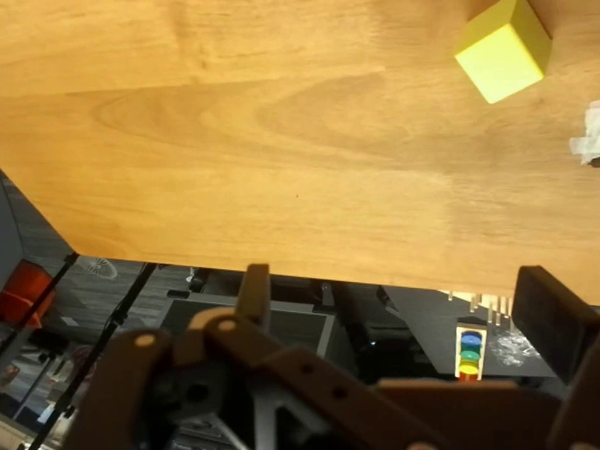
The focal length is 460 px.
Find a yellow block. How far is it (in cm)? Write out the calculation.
Pixel: (504, 45)
Endpoints: (467, 74), (542, 25)
Apparent span = √((542 − 467)² + (74 − 25)²) = 90 px
Real span ≈ 4.2 cm
Distance = focal length × real span / apparent span = 460 × 4.2 / 90 = 21.5 cm
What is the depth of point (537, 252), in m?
0.35
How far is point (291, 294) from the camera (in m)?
1.78
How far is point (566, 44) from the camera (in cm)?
23.2
